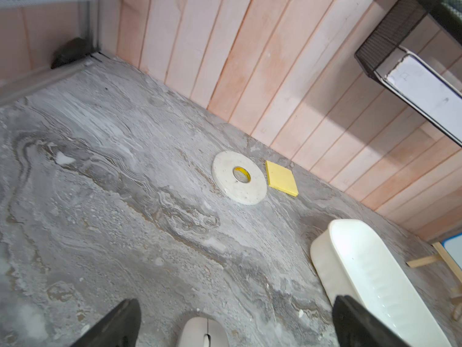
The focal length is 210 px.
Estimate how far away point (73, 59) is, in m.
0.40
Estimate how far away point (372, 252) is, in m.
0.43
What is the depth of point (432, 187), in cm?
59.2
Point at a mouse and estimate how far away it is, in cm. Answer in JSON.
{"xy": [202, 344], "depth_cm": 20.1}
